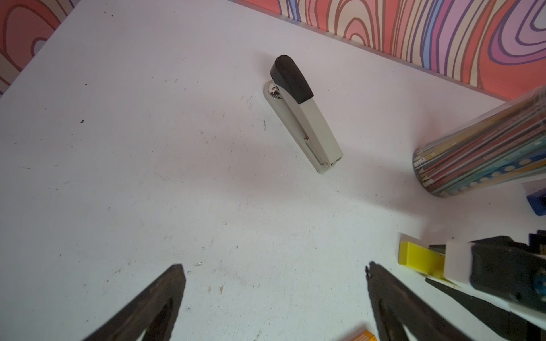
how much left or right till im lined up with the yellow block seen at (425, 261)
Measure in centimeters. A rough figure will do. Digits only. Count right as positive.
19
How far left or right of the fingertips is the pencil cup in centimeters? A rough figure will do. Digits only. Positive means right.
24
How far would my fingertips travel in a straight line to get to the grey stapler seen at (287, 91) in centimeters? A rough figure will do. Digits only.
20
Along the approach direction, how far must the gripper still advance to reach the pencil cup in centimeters? A rough figure will do. Digits only.
13
How far into the scene is the yellow block seen at (425, 261), counting from the camera in centimeters? A rough figure will do. Digits only.
24
